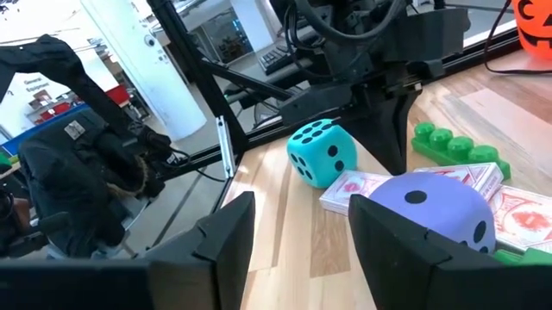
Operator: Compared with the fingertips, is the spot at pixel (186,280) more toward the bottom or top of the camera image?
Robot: bottom
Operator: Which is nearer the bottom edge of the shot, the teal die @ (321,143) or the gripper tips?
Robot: the gripper tips
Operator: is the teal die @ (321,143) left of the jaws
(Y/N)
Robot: N
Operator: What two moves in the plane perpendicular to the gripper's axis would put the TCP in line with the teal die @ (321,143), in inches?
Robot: right by 2.1, down by 2.6
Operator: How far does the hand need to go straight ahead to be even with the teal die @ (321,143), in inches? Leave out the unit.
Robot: 11.2
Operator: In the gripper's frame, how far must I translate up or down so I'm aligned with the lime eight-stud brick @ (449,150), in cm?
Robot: down by 5.4
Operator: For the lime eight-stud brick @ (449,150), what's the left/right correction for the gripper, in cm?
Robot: right by 19.6
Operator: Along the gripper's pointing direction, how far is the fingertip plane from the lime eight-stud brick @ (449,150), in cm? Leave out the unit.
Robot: 22.0
